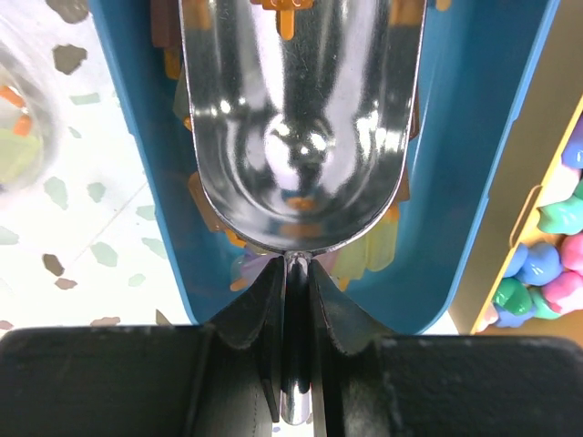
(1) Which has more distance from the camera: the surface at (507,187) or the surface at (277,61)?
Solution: the surface at (507,187)
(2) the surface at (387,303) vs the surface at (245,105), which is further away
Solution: the surface at (387,303)
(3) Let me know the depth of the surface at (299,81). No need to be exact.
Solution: 11 cm
